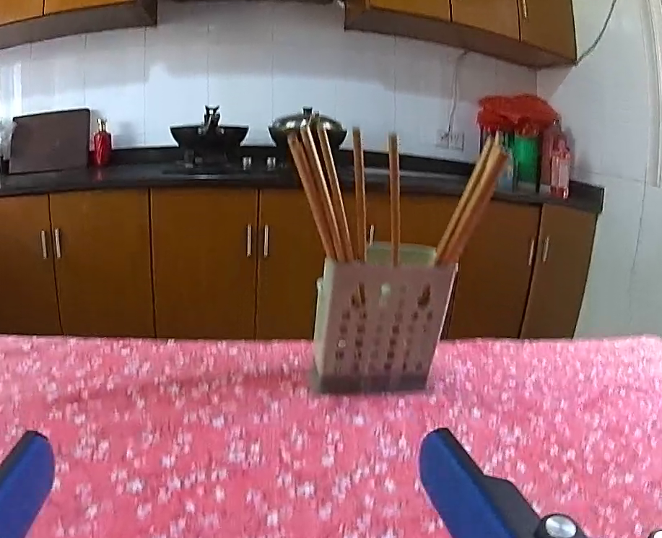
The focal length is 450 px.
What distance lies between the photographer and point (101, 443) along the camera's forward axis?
1.035 ft

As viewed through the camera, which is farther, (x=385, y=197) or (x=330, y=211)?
(x=385, y=197)

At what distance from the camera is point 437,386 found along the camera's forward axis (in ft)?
1.580

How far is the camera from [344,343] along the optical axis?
436 mm

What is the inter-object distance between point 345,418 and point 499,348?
305 millimetres

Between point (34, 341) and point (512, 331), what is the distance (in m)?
1.879

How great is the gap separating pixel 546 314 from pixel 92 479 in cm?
202.0

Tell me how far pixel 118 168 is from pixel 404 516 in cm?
176.7

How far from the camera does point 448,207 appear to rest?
1.663m

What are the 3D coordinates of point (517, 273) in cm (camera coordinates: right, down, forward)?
(81.7, 0.2, 180.8)

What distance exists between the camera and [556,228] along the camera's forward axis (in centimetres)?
178.4

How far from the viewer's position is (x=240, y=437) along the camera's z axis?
14.06 inches

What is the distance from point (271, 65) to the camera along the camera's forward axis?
6.312ft

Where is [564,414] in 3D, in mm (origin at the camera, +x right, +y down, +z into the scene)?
(277, 154, 440)

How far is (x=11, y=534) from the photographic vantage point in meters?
0.063

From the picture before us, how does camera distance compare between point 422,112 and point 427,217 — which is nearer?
point 427,217

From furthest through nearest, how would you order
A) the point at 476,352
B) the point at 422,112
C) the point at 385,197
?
the point at 422,112, the point at 385,197, the point at 476,352

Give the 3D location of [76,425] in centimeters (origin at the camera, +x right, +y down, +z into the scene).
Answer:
(-22.3, 13.9, 33.1)

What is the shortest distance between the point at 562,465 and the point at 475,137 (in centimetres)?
213.0

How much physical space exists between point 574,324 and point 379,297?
1952mm

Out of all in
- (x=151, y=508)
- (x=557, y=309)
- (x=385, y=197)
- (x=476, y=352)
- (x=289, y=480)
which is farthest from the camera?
(x=557, y=309)

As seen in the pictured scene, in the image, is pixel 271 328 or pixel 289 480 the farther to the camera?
pixel 271 328

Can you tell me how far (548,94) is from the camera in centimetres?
212.3
